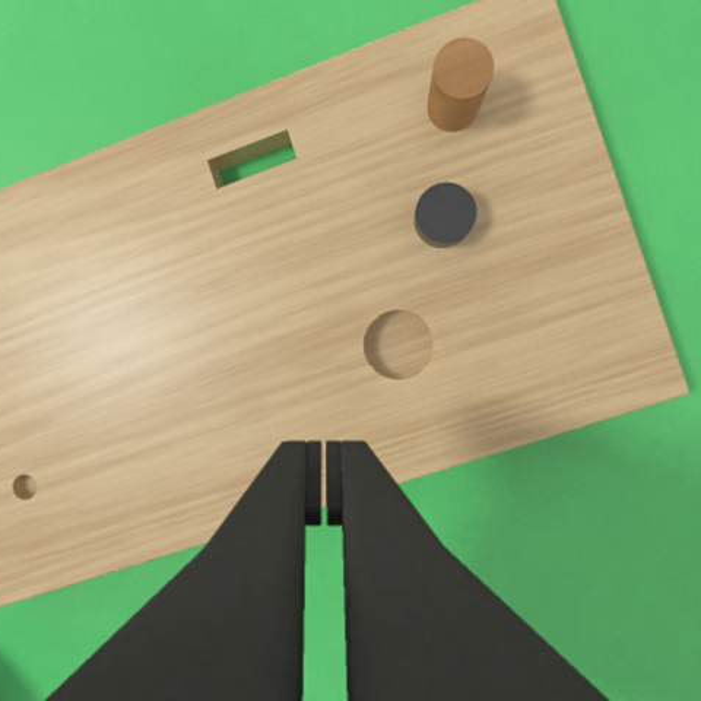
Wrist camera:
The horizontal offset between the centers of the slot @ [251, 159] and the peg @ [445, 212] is 2.1 inches.
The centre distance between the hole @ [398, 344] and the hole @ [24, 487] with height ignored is 4.4 inches.
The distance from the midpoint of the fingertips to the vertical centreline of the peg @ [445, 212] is 2.1 inches.
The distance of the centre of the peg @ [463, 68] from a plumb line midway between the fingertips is 3.2 inches.
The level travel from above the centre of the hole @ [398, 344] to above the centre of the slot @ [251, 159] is 2.5 inches.
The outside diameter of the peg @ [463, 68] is 0.5 inches.
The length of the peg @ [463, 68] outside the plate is 0.9 inches.
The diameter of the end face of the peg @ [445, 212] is 0.6 inches.
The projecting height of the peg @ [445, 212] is 0.3 inches.
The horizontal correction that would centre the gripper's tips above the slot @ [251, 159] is 2.8 inches.
